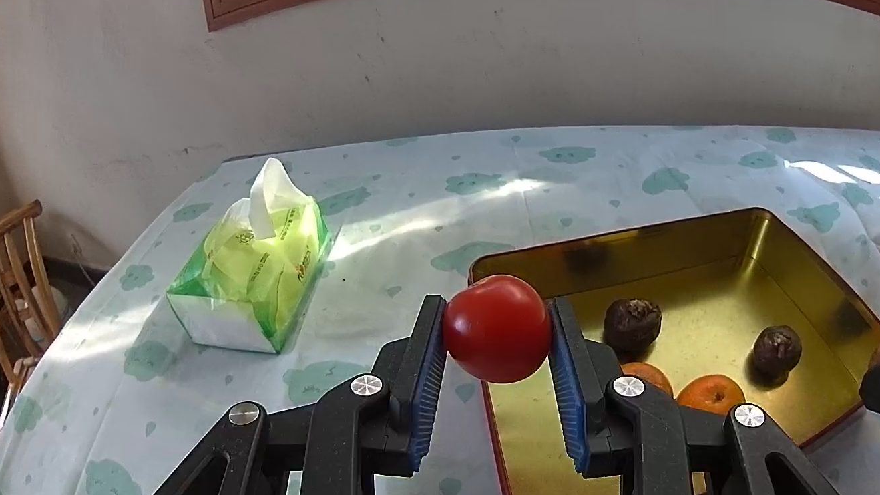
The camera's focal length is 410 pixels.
[request] Edge to edge, how wide is the red tomato at (497, 338)? (Unit: centimeters) Round it.
[reply] about 3 cm
[request] Is the gold tin tray at (821, 276) farther from the camera than the red tomato at (497, 338), or is it the other way around?
[reply] the gold tin tray
[request] What depth does the camera see the green tissue pack at (254, 276) at? (Unit: centimeters) Round it.
[reply] about 25 cm
